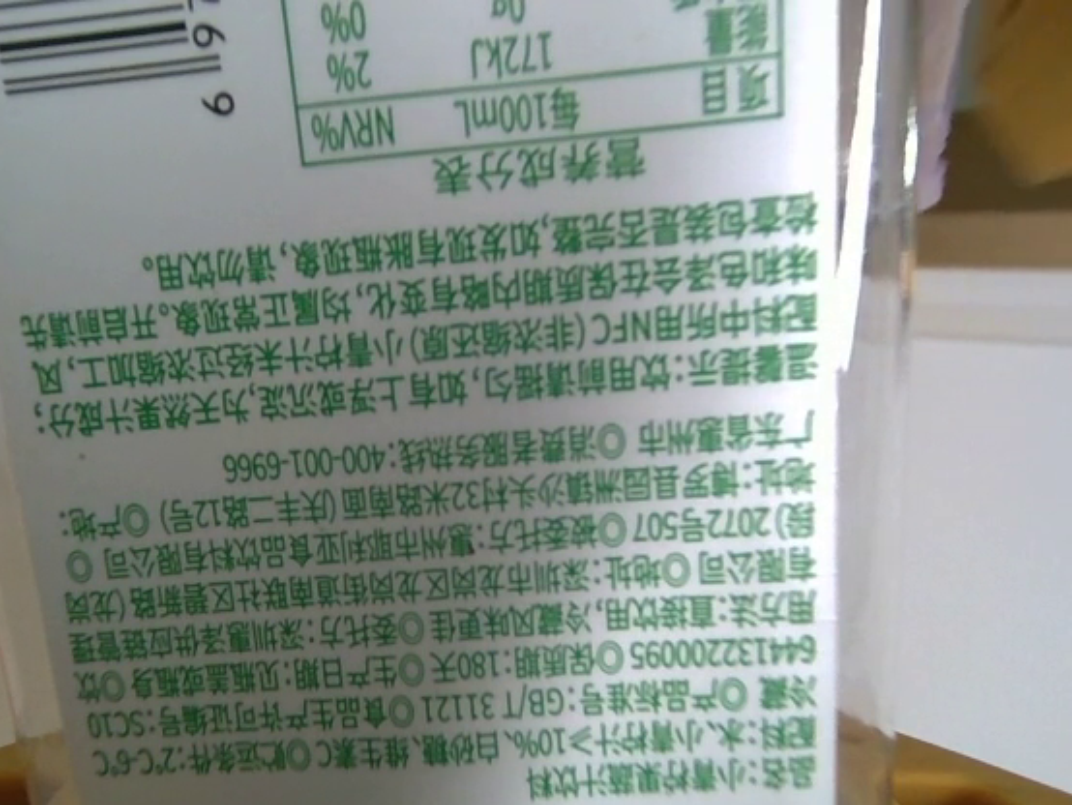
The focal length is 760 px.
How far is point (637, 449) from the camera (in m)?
0.048
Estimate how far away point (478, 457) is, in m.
0.049
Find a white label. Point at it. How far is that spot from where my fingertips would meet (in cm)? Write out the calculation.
Where the fingertips would meet: at (469, 734), depth ≈ 9.4 cm
White label: at (411, 318), depth ≈ 4.8 cm
Forward = object depth − fingertip depth = 4.8 − 9.4 = -4.6 cm
Right of the fingertips ≈ -0.4 cm
Down from the fingertips ≈ -4.3 cm
Distance = √(forward² + right² + down²) = √((-4.6)² + (-0.4)² + (-4.3)²) = 6.3 cm
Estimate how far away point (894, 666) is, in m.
0.554
